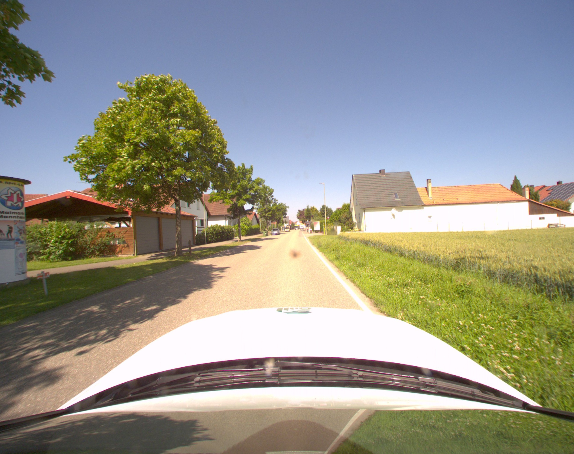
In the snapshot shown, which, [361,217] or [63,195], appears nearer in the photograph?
[63,195]

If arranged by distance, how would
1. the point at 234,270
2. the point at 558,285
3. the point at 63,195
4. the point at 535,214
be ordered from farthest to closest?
1. the point at 535,214
2. the point at 63,195
3. the point at 234,270
4. the point at 558,285

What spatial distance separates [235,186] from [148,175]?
14.7 m

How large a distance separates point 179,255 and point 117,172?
544 centimetres

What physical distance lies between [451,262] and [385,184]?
31.2 m

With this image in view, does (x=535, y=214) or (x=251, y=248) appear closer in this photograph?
(x=251, y=248)

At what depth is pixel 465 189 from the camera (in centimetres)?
3332

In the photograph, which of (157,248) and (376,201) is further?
(376,201)

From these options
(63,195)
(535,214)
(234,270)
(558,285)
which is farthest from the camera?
(535,214)

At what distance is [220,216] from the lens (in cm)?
4352

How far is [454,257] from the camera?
6293 millimetres

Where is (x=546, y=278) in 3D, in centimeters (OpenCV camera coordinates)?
(488, 100, 410)

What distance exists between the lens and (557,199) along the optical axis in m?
42.5

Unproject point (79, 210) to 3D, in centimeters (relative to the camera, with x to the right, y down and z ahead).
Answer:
(-1433, -102, 1453)

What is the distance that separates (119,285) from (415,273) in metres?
8.64

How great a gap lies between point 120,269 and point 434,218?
120 ft

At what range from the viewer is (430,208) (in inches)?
1258

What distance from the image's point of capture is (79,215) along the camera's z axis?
14.5m

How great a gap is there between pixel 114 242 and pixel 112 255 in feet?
2.78

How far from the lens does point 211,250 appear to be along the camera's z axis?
659 inches

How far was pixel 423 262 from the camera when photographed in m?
7.87

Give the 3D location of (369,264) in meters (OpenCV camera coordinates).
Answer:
(2.64, 1.29, 7.25)

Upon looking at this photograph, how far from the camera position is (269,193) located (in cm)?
4893
